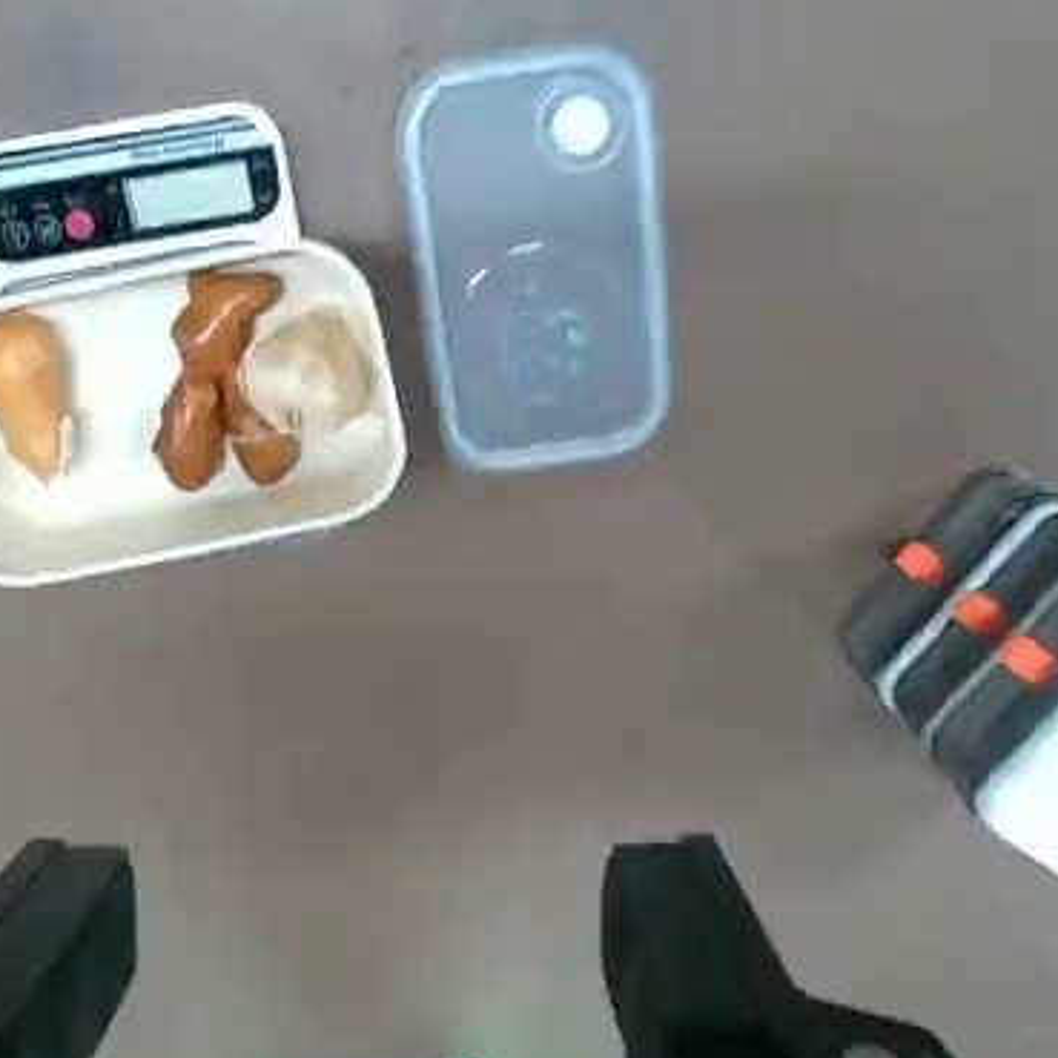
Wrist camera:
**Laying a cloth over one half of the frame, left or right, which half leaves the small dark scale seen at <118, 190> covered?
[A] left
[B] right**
[A]

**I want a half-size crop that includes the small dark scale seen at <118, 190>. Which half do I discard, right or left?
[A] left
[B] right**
[B]

